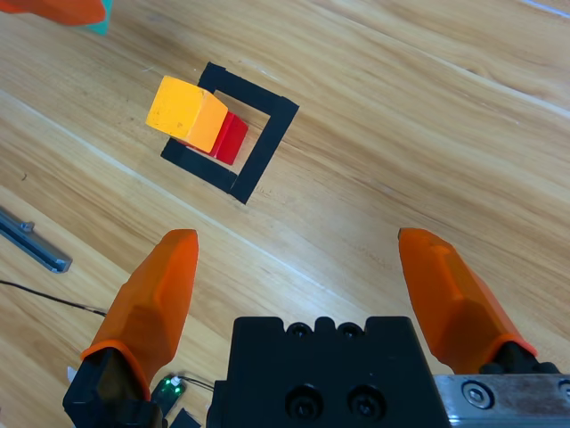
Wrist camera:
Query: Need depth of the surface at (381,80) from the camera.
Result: That's 0.301 m.
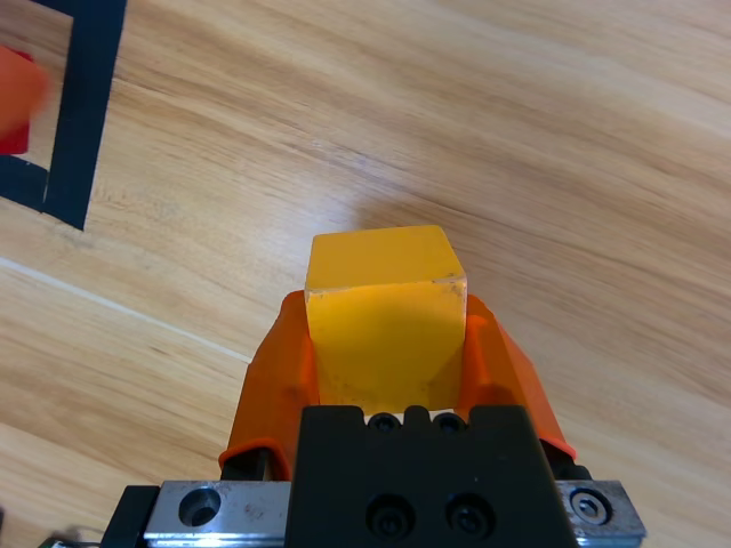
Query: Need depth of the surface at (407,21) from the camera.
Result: That's 0.160 m.
